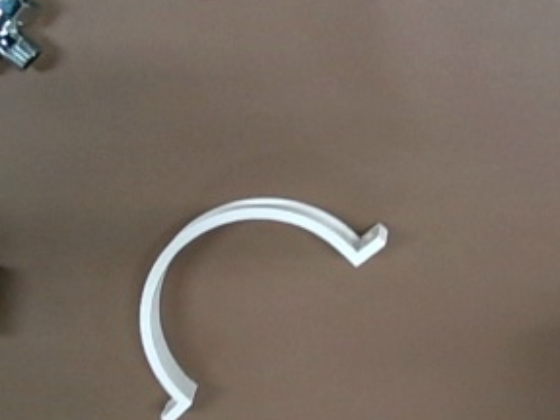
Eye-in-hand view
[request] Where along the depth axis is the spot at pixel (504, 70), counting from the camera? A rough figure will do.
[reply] Around 46 cm.
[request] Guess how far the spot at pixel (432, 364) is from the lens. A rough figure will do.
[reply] Around 52 cm.
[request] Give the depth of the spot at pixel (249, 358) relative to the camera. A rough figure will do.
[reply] Around 53 cm.
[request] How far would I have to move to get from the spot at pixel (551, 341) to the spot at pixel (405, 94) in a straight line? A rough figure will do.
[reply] Around 20 cm.
